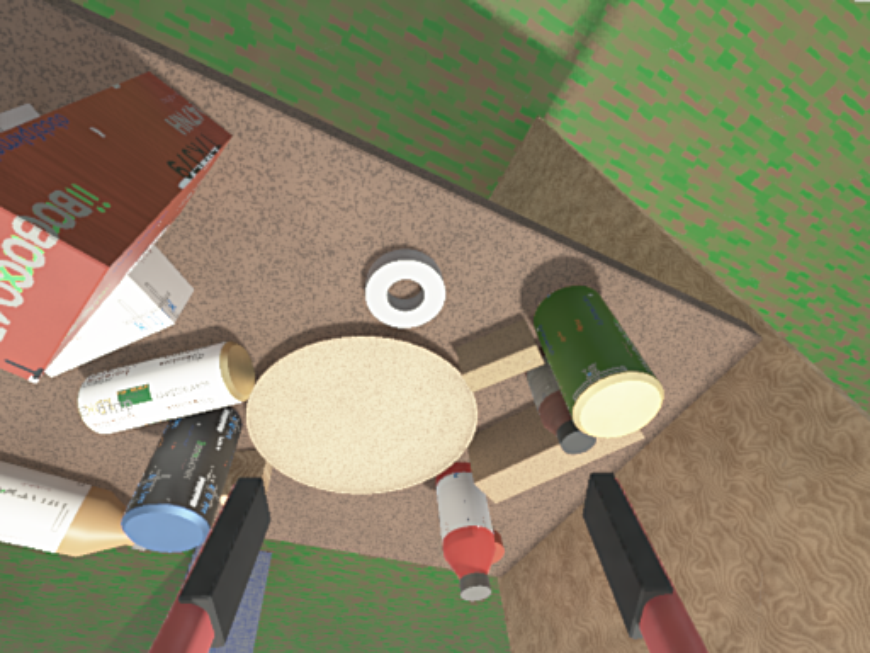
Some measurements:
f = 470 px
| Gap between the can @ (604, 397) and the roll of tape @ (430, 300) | 8.8 centimetres |
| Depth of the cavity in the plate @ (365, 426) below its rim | 1.5 centimetres |
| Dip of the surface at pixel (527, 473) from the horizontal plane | 0° |
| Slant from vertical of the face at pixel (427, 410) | 90° |
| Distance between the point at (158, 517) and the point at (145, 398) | 9.4 centimetres |
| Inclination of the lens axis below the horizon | 53° |
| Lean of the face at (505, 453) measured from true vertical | 0° |
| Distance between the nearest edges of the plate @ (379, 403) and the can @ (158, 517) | 0.9 centimetres |
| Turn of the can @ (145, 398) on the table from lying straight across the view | 13° |
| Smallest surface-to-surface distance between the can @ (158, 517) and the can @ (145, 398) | 1.0 centimetres |
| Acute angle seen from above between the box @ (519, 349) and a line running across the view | 25° |
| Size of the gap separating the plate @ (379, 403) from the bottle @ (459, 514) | 1.4 centimetres |
